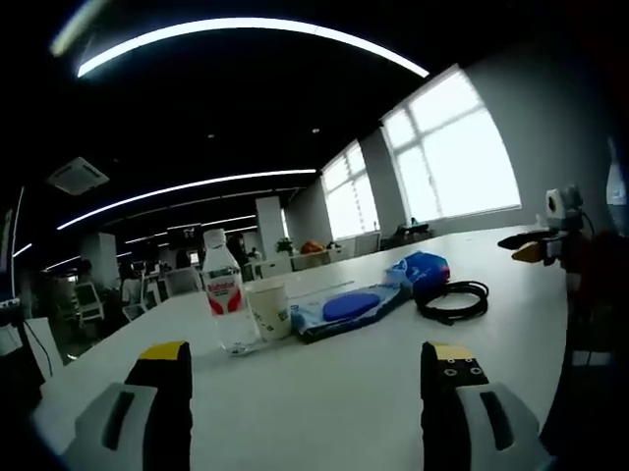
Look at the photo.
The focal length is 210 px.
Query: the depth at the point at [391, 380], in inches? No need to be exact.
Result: Around 6 inches.
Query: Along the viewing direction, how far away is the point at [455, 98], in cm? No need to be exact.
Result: Around 172 centimetres.
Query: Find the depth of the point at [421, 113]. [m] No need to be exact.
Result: Around 2.36 metres.
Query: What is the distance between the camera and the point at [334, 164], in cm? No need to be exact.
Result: Around 498 centimetres.
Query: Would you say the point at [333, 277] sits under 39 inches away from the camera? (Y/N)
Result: Y.
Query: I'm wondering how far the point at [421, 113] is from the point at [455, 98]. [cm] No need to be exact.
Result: Around 70 centimetres.
